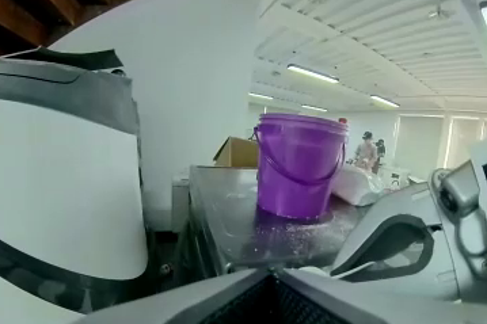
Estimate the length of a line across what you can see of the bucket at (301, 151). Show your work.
Real size ≈ 12.9 cm
Edges: (258, 163), (335, 171)
Size in the image = √((335 - 258)² + (171 - 163)²) = 77 px
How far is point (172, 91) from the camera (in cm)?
137.7
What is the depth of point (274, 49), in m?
3.39
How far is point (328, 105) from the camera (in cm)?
546.0
